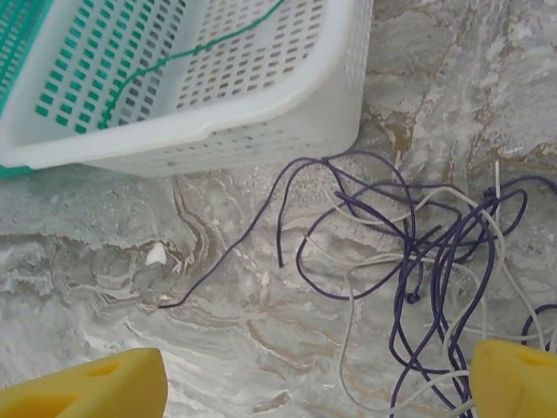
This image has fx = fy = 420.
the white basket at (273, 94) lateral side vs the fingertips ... Left
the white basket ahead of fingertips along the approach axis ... 3.9 inches
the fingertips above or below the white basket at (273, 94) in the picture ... Below
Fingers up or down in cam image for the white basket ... Up
